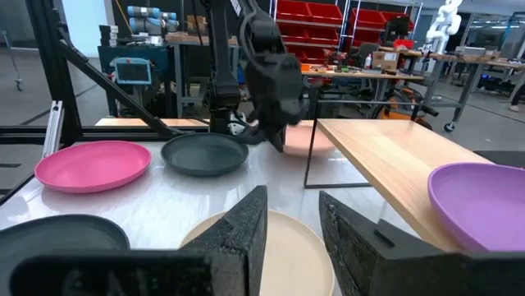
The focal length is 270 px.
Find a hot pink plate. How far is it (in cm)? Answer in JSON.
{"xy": [93, 167], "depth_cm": 52.9}
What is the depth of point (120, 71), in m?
2.317
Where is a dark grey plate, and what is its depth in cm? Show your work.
Location: (207, 154)
Edge pixels: (162, 154), (247, 154)
Apparent size = 247 − 162 = 85 px
Physical size ≈ 18.3 cm
Depth = focal length × physical size ÷ apparent size = 270 × 18.3 ÷ 85 = 58.1 cm
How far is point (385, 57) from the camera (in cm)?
329.4
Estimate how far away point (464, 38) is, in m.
4.522
